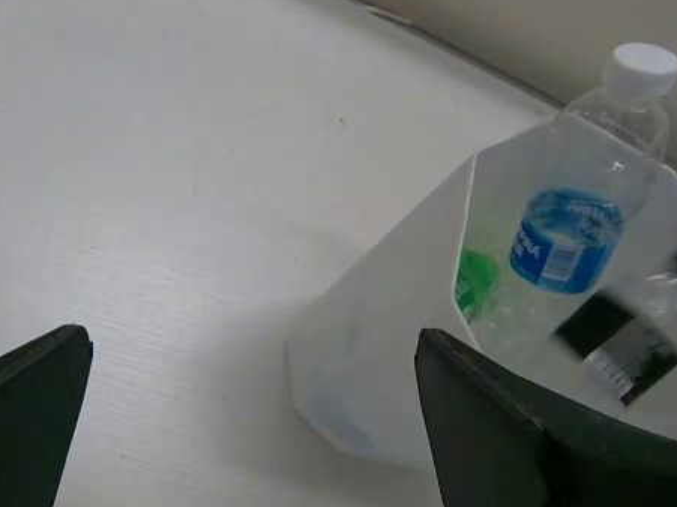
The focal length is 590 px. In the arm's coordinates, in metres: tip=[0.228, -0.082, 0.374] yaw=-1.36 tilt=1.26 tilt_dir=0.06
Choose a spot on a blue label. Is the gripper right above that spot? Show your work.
Blue label: pixel (571, 230)
Where the gripper would land: (82, 435)
Gap right in the image ≈ 0.243 m
Gap up in the image ≈ 0.110 m
Image right, in the arm's axes = (cos(yaw), sin(yaw)) = (cos(-1.36), sin(-1.36)) = (0.209, -0.978)
Image up, in the arm's axes = (-sin(yaw), cos(yaw)) = (0.978, 0.209)
Move = gap right × image right + gap up × image up = 0.243 × (0.209, -0.978) + 0.110 × (0.978, 0.209) = (0.158, -0.215) m
Goal = tip + move = (0.228, -0.082) + (0.158, -0.215) = (0.386, -0.297) m
Length of the move = √(0.158² + (-0.215)²) = 0.267 m
Lined up (within 0.02 m)? 0.267 ≥ 0.02, so no
